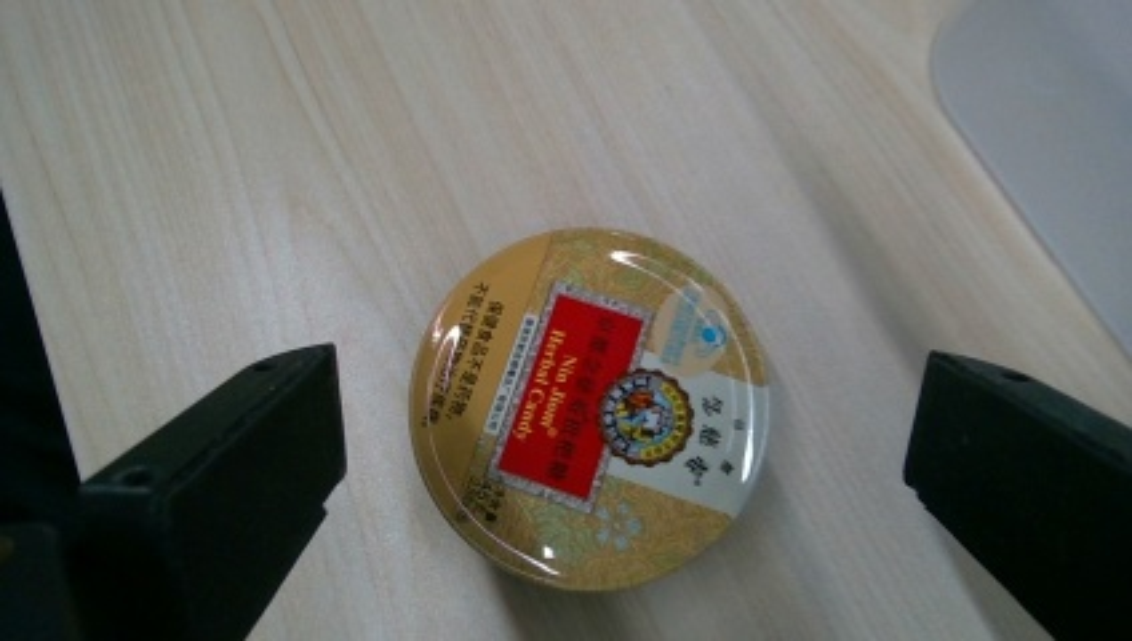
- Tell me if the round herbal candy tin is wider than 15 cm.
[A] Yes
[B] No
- [B] No
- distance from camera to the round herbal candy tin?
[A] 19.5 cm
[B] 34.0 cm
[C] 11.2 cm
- [C] 11.2 cm
